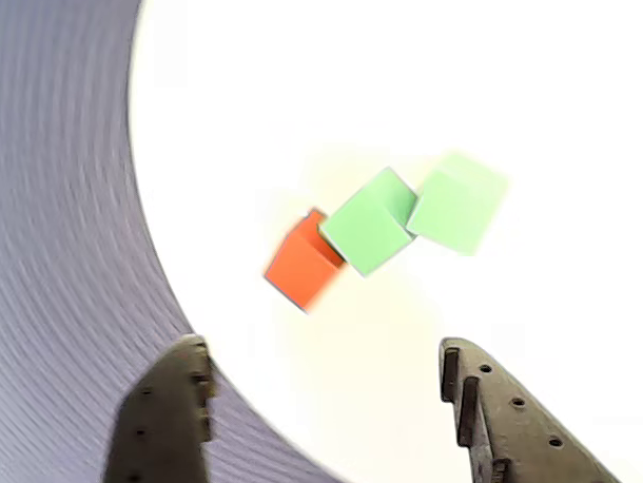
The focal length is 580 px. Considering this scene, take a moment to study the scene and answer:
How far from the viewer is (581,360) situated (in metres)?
0.184

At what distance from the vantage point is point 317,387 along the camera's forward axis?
8.14 inches

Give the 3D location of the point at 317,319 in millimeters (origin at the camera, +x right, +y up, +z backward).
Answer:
(-1, -28, -208)

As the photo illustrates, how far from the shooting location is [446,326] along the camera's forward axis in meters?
0.203

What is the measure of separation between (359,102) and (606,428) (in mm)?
151

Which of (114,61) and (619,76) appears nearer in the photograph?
(619,76)

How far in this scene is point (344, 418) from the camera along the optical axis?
0.206 m

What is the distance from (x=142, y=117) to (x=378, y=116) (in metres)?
0.082

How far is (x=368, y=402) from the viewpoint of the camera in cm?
20.7

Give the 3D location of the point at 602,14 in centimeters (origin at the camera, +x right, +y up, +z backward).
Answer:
(8.0, 6.6, -13.8)

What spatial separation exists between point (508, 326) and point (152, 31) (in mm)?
159

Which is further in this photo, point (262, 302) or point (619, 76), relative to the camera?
point (262, 302)

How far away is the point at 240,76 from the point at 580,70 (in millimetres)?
107

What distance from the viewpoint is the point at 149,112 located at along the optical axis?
18.7 cm

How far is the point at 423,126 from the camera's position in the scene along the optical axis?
0.178 meters

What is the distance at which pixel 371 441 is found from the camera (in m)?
0.205

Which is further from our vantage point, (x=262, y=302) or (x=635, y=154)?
(x=262, y=302)

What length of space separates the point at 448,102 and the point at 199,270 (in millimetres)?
106

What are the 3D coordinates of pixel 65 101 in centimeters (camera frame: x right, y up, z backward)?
(-10.8, 5.7, -21.1)

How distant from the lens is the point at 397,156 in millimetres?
186
